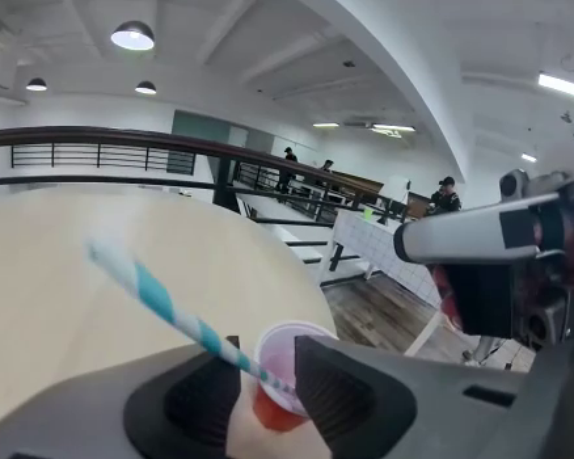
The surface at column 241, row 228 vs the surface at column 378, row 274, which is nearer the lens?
The surface at column 241, row 228.
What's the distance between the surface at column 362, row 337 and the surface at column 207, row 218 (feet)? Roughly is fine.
Roughly 4 feet.
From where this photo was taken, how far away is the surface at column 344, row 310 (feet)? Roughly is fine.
Roughly 5 feet.
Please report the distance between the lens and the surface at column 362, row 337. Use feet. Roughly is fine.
Roughly 4 feet.
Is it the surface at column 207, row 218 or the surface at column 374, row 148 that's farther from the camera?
The surface at column 374, row 148.
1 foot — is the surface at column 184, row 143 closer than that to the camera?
No.
